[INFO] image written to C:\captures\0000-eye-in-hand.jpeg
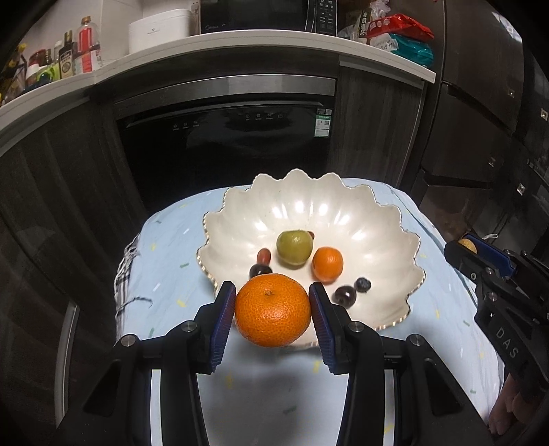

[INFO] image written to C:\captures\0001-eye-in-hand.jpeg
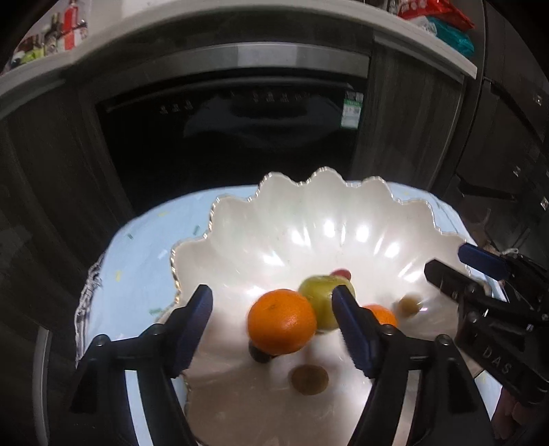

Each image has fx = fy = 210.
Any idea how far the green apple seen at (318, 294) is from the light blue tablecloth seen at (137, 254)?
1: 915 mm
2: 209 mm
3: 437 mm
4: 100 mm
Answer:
2
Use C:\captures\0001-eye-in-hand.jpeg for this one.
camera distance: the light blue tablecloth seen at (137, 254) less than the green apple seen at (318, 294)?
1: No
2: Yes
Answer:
1
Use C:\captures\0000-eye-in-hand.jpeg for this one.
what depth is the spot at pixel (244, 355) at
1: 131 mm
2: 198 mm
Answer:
2
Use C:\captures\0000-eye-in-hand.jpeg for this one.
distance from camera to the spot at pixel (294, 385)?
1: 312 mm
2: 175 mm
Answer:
2
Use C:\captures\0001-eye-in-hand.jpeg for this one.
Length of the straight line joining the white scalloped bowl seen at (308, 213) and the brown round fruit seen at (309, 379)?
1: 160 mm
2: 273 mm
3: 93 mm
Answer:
1
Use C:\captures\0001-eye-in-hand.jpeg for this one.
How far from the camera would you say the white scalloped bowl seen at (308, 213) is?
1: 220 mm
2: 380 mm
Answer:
1
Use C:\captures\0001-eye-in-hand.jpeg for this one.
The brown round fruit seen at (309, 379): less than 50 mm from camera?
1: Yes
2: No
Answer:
2
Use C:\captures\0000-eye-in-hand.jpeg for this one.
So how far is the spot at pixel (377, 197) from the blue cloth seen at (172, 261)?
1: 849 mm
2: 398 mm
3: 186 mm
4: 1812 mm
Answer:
2
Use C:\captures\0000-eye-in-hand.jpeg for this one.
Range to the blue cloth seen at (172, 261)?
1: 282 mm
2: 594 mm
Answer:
1
